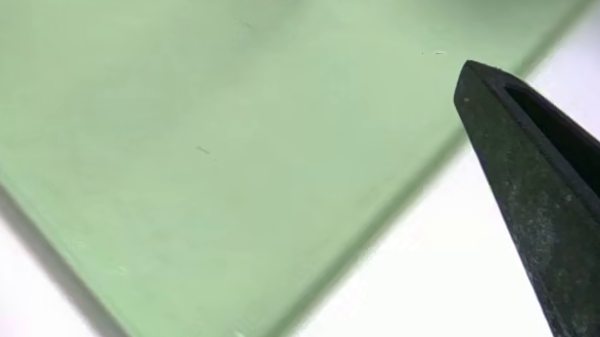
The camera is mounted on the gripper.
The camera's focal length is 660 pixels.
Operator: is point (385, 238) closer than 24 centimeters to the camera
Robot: No.
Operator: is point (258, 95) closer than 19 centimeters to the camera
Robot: No.
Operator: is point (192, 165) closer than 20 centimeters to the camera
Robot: No.
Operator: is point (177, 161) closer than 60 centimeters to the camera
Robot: Yes.
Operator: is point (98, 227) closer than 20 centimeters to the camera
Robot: No.
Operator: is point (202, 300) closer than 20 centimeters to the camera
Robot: No.
